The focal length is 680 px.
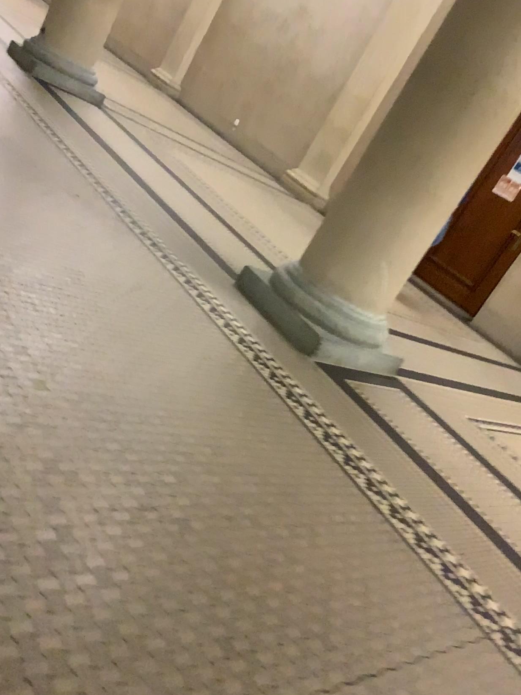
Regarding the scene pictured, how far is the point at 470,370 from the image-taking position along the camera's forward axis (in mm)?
4657

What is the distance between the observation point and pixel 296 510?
1.90 metres

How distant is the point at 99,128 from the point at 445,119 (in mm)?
2816

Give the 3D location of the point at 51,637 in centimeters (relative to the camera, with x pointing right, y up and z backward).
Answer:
(-35, -48, -114)

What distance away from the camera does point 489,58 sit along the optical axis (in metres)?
2.93

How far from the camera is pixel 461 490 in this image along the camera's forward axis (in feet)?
8.77

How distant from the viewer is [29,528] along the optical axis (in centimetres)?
132

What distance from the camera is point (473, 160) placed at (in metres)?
3.09

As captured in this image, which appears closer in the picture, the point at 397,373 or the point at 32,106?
the point at 397,373

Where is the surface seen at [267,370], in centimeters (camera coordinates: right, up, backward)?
(3, -9, -270)

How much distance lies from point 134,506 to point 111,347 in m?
0.75

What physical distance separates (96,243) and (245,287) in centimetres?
85

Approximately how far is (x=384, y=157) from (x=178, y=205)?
1536 mm

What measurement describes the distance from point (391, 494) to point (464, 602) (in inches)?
18.5

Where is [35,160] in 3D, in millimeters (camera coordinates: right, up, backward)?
(-1170, 973, -3517)

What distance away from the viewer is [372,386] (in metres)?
3.26

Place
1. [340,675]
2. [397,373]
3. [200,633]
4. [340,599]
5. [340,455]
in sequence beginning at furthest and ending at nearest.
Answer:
[397,373]
[340,455]
[340,599]
[340,675]
[200,633]

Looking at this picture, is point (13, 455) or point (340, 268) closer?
point (13, 455)

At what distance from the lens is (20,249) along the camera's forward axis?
8.11 feet

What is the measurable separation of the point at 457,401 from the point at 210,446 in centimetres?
224

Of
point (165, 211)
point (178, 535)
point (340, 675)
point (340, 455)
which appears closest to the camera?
point (340, 675)

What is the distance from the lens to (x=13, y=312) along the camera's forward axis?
6.67 ft

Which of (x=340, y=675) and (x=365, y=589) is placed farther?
(x=365, y=589)
